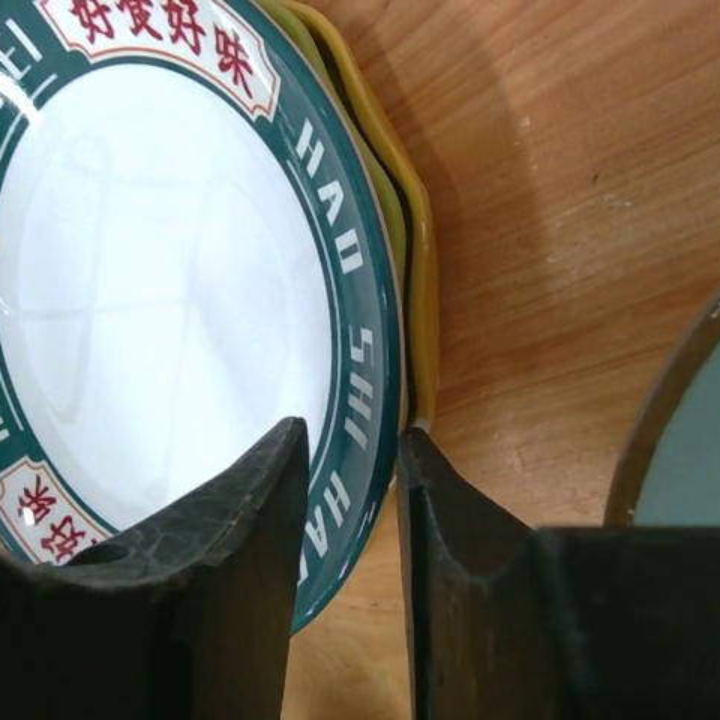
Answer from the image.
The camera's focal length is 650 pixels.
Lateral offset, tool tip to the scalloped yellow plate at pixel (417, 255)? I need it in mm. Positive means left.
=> -16
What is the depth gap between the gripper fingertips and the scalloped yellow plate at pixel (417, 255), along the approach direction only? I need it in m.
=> 0.033
